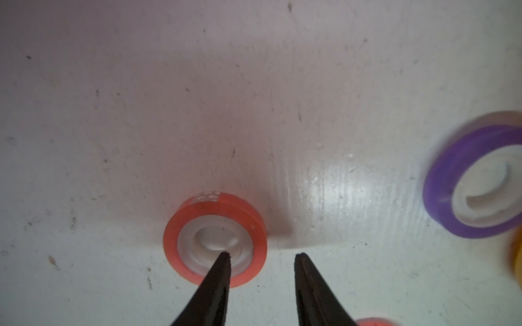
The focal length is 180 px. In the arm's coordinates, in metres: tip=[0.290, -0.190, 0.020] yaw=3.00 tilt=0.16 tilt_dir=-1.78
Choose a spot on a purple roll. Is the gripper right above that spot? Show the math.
Purple roll: at (444, 203)
Where the gripper would land: (261, 255)
Error right in the image ≈ 0.087 m
Error up in the image ≈ 0.033 m
Image right, in the arm's axes = (cos(yaw), sin(yaw)) = (cos(3.00), sin(3.00)) = (-0.990, 0.141)
Image up, in the arm's axes = (-sin(yaw), cos(yaw)) = (-0.141, -0.990)
Move = error right × image right + error up × image up = 0.087 × (-0.990, 0.141) + 0.033 × (-0.141, -0.990) = (-0.091, -0.020) m
New position = tip + move = (0.290, -0.190) + (-0.091, -0.020) = (0.199, -0.210) m
Length of the move = √((-0.091)² + (-0.020)²) = 0.093 m
Lined up (within 0.02 m)? 0.093 ≥ 0.02, so no
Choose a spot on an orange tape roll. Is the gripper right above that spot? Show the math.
Orange tape roll: at (214, 223)
Where the gripper would land: (261, 255)
Error right in the image ≈ -0.025 m
Error up in the image ≈ 0.019 m
Image right, in the arm's axes = (cos(yaw), sin(yaw)) = (cos(3.00), sin(3.00)) = (-0.990, 0.141)
Image up, in the arm's axes = (-sin(yaw), cos(yaw)) = (-0.141, -0.990)
Move = error right × image right + error up × image up = -0.025 × (-0.990, 0.141) + 0.019 × (-0.141, -0.990) = (0.022, -0.022) m
New position = tip + move = (0.290, -0.190) + (0.022, -0.022) = (0.312, -0.212) m
Length of the move = √(0.022² + (-0.022)²) = 0.031 m
Lined up (within 0.02 m)? 0.031 ≥ 0.02, so no
